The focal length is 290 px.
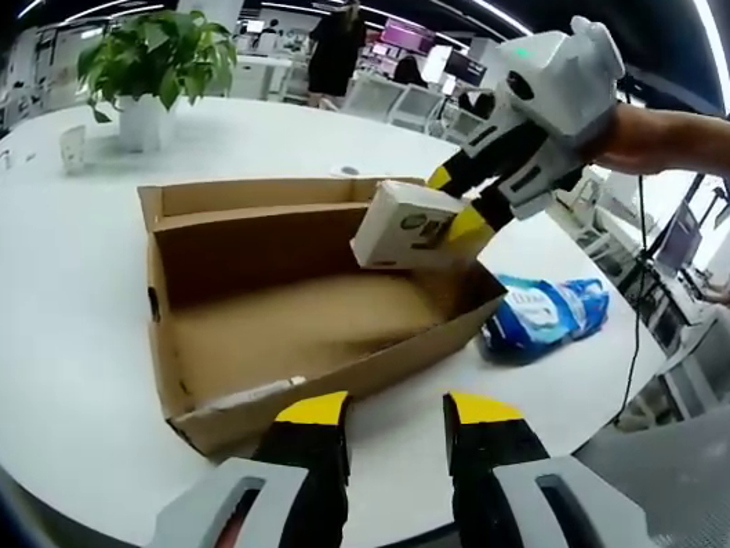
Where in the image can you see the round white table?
[60, 283]

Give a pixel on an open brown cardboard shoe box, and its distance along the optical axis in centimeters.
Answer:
(246,245), 25.1 centimeters

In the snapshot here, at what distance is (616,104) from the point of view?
11.9 centimetres

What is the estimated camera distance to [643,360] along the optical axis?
0.370 metres

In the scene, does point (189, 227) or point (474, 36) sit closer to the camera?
point (189, 227)

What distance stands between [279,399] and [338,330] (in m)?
0.135

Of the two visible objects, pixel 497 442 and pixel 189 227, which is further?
pixel 189 227

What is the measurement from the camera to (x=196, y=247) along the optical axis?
0.221 meters

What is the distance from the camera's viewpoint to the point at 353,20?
1.892 metres

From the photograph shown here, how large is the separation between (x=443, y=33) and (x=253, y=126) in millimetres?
6812

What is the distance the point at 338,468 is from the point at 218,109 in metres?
0.985

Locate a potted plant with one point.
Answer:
[156, 62]

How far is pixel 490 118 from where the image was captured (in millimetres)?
195

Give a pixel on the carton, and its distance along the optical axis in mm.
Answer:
(409,225), 196 mm

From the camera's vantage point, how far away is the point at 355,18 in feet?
6.183

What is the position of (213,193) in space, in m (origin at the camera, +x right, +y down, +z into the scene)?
(-0.202, -0.101, 0.335)

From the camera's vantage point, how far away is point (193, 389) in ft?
0.637

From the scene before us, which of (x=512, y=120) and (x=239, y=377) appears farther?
(x=239, y=377)

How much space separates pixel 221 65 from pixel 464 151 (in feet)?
1.820

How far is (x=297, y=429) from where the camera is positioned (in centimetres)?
7.9

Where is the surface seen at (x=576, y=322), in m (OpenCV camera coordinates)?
(0.315, 0.076, 0.351)
